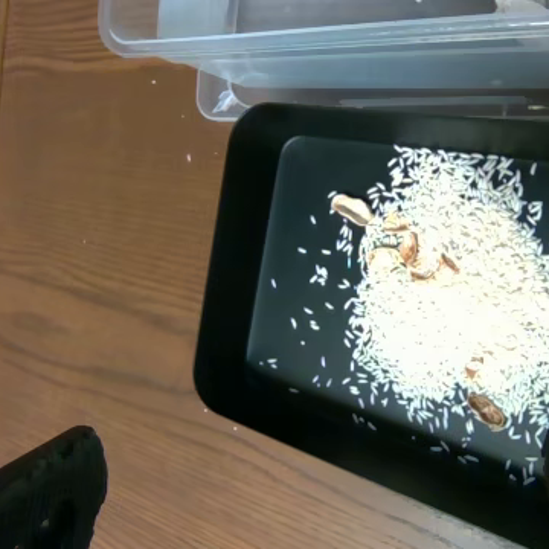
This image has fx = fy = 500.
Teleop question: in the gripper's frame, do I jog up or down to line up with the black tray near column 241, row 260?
down
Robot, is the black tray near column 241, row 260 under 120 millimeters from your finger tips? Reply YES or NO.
NO
